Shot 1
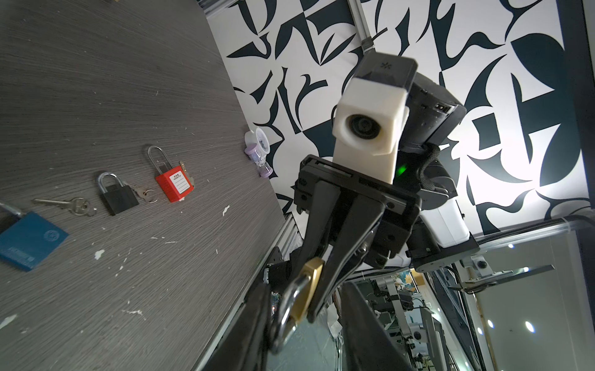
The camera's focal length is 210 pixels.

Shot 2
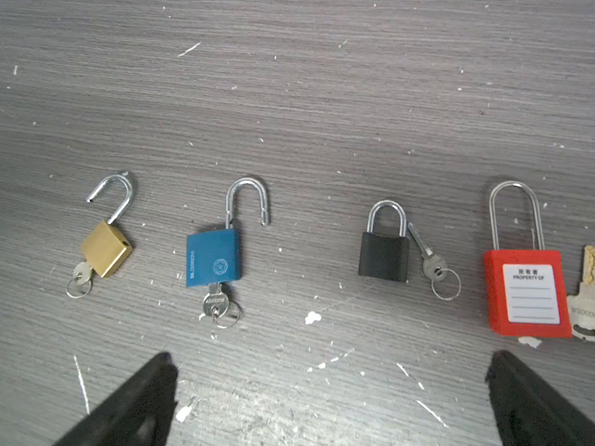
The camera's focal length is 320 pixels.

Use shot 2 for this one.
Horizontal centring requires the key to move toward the left.
